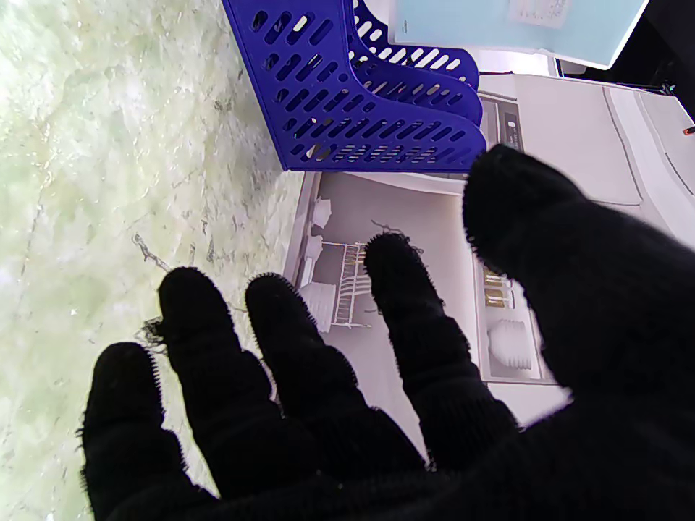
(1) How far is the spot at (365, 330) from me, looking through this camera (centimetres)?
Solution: approximately 73.6cm
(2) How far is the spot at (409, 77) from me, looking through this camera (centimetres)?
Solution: approximately 55.5cm
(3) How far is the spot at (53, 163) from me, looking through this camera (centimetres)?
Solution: approximately 22.8cm
